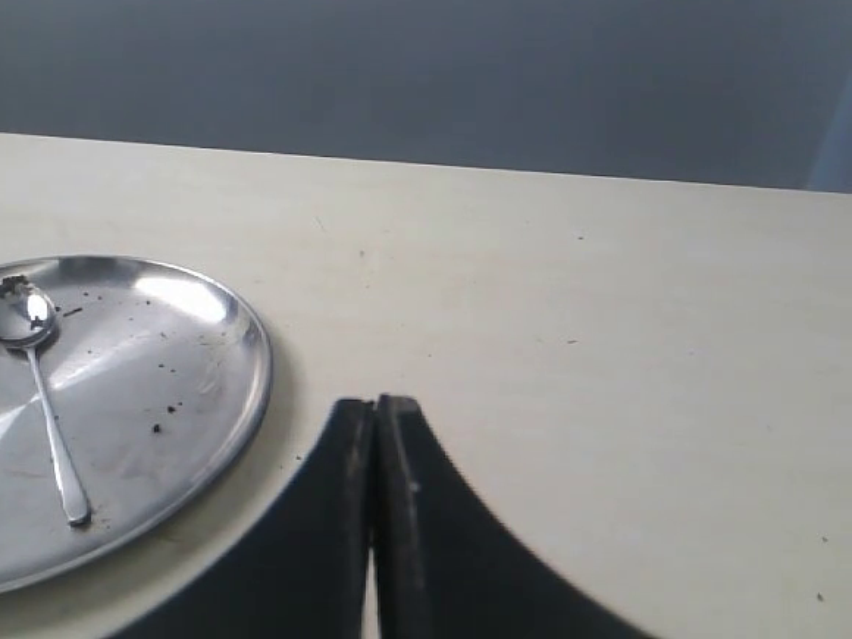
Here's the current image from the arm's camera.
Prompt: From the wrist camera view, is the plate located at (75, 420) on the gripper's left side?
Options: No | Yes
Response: Yes

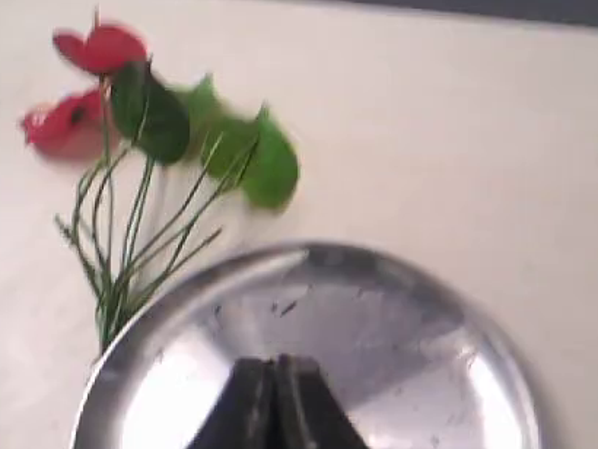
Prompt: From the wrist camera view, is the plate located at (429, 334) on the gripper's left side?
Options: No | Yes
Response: No

